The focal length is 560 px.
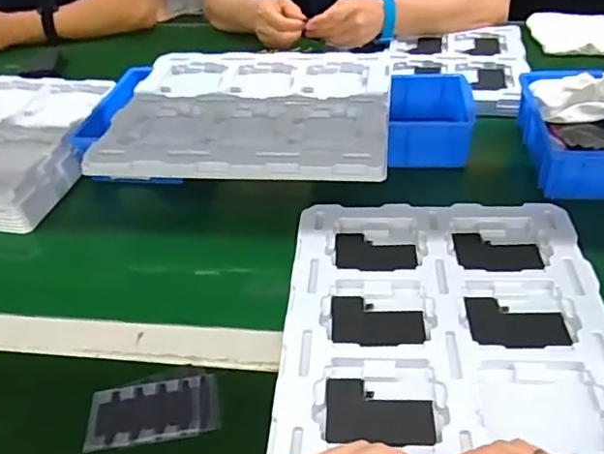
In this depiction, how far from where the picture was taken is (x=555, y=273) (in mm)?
500

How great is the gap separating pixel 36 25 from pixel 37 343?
74.9 centimetres

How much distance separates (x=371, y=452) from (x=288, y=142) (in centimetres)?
37.3

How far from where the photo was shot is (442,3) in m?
0.915

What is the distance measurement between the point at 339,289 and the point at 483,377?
14.8 centimetres

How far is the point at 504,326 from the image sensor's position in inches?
18.32

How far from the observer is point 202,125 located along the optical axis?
25.65 inches

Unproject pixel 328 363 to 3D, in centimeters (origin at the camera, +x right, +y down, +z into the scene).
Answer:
(2.1, 10.9, 44.1)

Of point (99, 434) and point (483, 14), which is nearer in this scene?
point (99, 434)

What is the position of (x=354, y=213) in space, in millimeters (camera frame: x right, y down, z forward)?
(56, -14, 593)

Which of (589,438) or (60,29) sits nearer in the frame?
(589,438)

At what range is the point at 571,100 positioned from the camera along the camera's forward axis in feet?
2.231

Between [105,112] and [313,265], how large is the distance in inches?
14.25

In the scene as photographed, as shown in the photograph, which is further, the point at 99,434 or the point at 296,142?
the point at 296,142

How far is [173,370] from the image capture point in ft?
1.520

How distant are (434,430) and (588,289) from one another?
20.1 centimetres

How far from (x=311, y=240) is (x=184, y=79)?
32.0 cm

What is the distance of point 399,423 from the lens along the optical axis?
0.401 m

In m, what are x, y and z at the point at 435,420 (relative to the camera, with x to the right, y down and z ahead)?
(0.098, 0.142, 0.400)

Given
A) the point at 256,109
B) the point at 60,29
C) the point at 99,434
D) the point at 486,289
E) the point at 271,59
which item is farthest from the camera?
the point at 60,29

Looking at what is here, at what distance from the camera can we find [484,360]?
1.436 ft

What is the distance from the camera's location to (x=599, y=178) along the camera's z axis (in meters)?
0.586

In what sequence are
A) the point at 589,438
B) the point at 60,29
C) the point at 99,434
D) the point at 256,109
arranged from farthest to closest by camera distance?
the point at 60,29 → the point at 256,109 → the point at 99,434 → the point at 589,438
